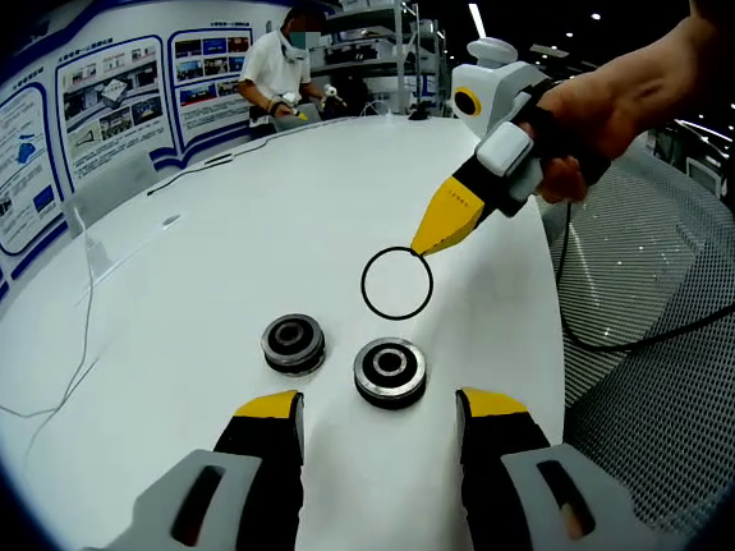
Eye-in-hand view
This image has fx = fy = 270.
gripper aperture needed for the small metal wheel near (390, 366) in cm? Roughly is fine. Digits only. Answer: 4
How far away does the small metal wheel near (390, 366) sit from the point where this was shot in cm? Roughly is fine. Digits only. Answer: 15
